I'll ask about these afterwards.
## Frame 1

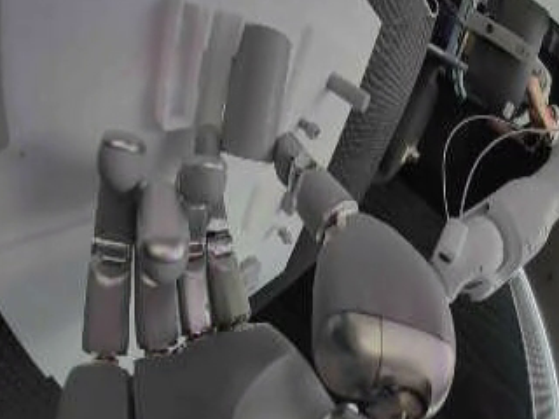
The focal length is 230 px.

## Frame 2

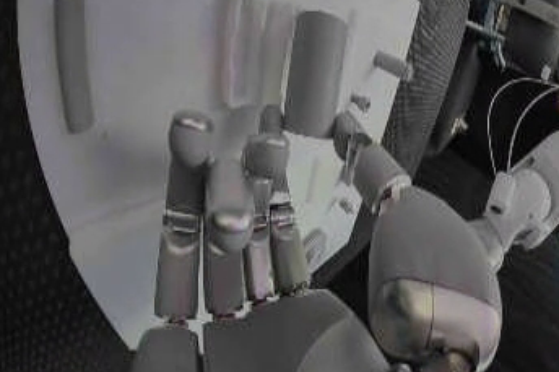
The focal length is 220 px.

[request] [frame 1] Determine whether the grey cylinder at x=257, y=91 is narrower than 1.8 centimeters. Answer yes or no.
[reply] No.
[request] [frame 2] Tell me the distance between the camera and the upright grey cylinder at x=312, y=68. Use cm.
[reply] 11.7
